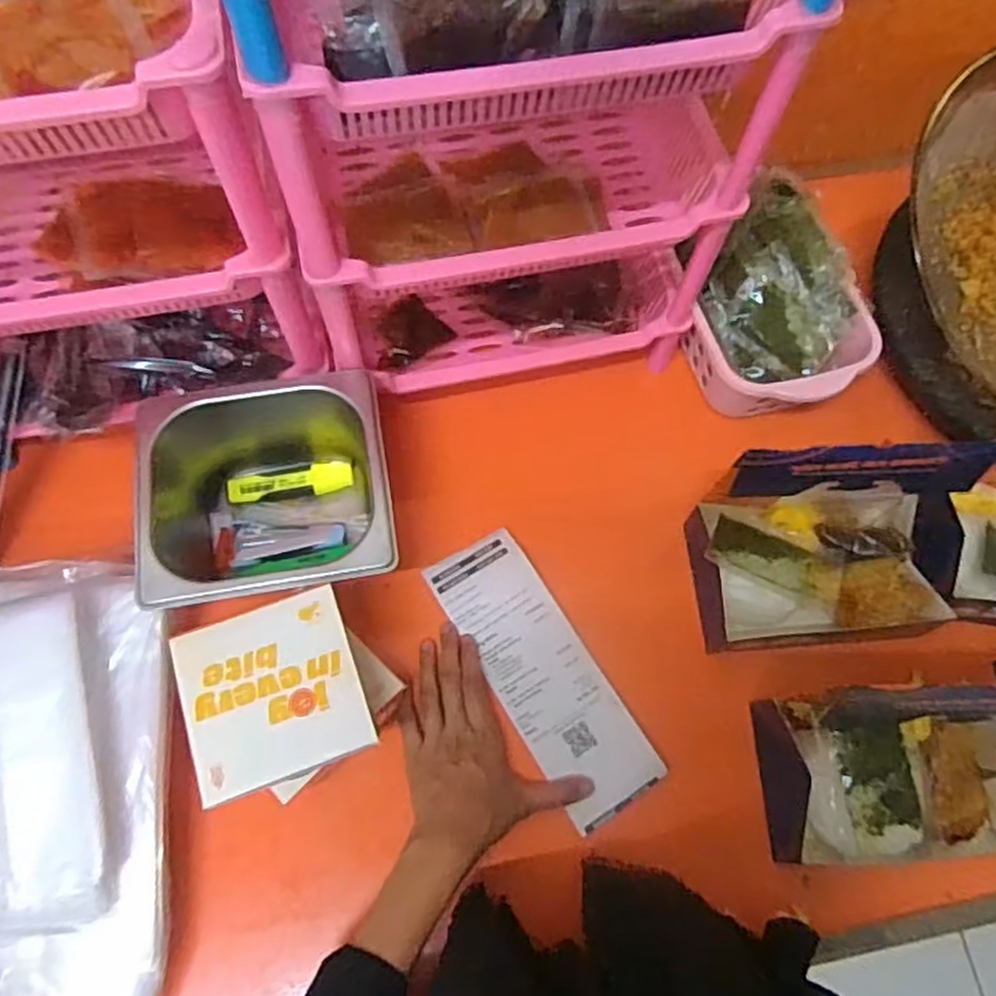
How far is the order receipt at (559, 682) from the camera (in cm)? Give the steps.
Edges: (468, 546), (627, 804)
True span ~ 23.4 cm
Apparent span = sqrt((627 - 468)**2 + (804 - 546)**2) = 303 px
Focal length ~ 730 px
Distance from the camera = focal length * true span / apparent span = 730 * 23.4 / 303 = 56.4 cm
